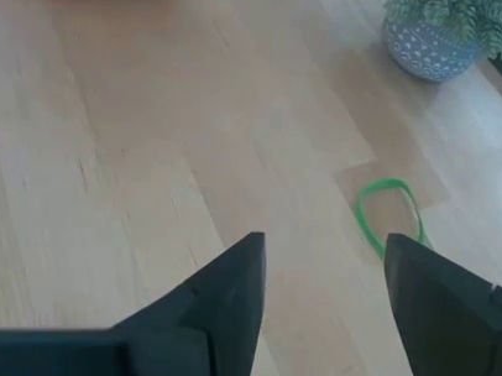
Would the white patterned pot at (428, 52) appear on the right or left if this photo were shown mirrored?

Left

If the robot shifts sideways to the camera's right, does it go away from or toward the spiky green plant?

Toward

